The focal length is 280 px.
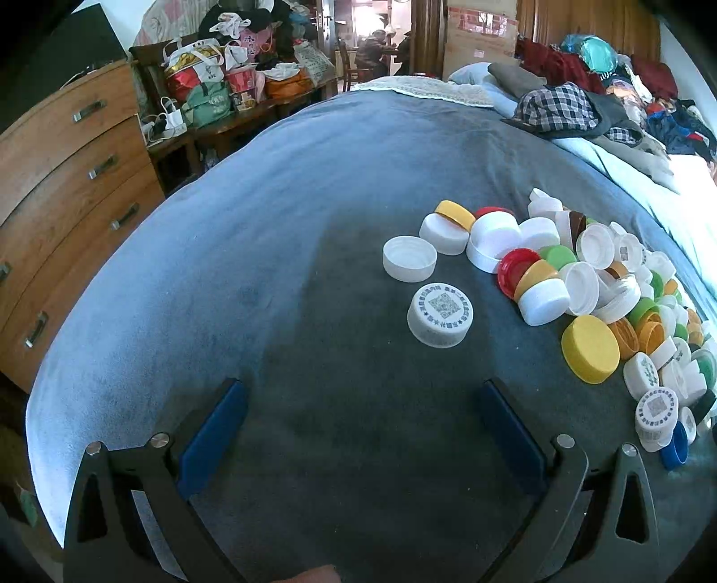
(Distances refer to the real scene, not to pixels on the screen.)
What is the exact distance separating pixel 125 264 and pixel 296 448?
0.635 ft

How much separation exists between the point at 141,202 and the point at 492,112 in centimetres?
106.6

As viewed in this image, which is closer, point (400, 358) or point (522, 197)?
point (400, 358)

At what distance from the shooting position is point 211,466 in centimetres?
6.9

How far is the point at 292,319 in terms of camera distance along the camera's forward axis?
12.8 centimetres

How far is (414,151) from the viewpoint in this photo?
272 mm

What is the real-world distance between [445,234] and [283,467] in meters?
0.15

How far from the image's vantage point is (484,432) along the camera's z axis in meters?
0.09

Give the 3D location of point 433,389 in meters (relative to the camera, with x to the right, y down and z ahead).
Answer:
(0.031, 0.035, 0.106)

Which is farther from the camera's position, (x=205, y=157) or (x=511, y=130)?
(x=205, y=157)

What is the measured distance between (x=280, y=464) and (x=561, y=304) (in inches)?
5.81

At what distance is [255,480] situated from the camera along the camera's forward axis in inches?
3.19

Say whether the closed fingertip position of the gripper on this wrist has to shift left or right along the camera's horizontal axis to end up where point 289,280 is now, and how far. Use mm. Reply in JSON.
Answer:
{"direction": "left", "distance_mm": 37}

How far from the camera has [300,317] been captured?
12.9 cm

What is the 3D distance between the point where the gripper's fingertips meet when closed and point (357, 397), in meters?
0.03

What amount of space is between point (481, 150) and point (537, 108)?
17.09 inches

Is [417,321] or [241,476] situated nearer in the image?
[241,476]

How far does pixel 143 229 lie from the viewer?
18.7 centimetres

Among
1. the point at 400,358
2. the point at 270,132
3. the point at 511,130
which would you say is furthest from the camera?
the point at 511,130

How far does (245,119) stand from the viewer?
2.753 feet

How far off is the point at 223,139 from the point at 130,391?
39.98 inches

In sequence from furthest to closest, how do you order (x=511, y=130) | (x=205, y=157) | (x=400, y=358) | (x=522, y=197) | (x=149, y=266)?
(x=205, y=157), (x=511, y=130), (x=522, y=197), (x=149, y=266), (x=400, y=358)

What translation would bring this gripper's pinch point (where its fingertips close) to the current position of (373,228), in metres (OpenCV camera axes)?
(0.010, -0.083, 0.044)

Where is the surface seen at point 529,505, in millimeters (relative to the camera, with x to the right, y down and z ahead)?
(66, 79, 70)

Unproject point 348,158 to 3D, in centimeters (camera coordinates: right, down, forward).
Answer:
(-1.0, -14.7, 25.2)

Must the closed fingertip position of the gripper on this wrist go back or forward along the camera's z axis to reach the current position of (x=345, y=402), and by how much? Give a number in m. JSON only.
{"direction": "back", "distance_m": 0.027}

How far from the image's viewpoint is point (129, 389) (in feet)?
0.32
